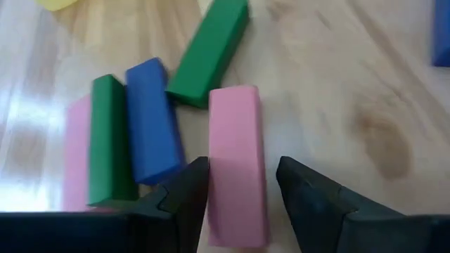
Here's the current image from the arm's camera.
Question: If you crop this photo a little at a time from the bottom edge, which of the pink block seen at [236, 197] or the green block seen at [208, 55] gets cut off first?
Answer: The pink block

Question: Scrolling through this picture from its lower end, which of the pink block seen at [236, 197] or the green block seen at [208, 55] do you come across first?
Answer: The pink block

